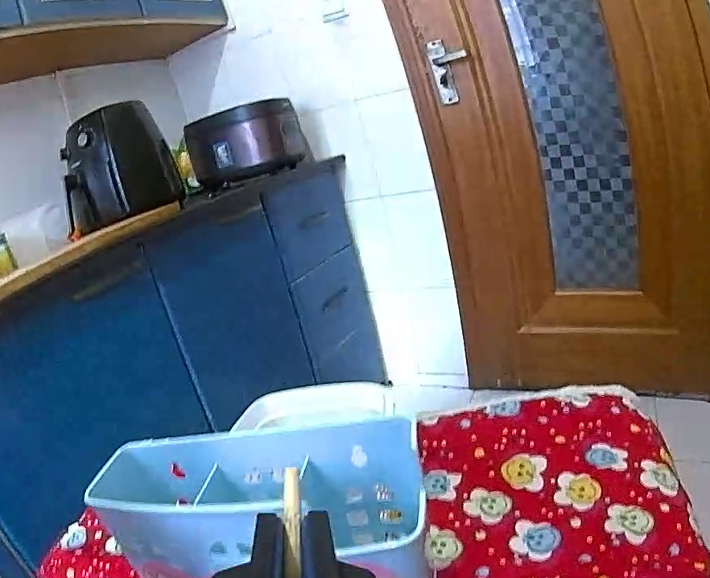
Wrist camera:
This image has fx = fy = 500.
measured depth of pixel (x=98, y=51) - 116 cm
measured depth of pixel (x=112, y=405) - 73 cm
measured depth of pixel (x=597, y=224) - 121 cm
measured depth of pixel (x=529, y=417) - 42 cm
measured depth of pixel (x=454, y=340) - 155 cm
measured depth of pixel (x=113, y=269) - 76 cm
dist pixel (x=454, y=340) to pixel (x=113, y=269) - 108 cm
